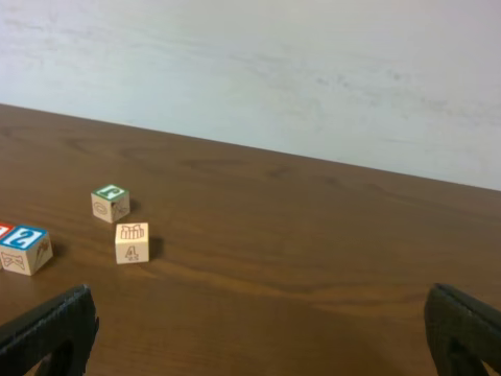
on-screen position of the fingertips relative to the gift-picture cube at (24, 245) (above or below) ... Below.
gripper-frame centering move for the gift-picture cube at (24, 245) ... Left 201 millimeters / down 97 millimeters.
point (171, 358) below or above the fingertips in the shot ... Below.
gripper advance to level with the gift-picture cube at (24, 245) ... 171 millimeters.
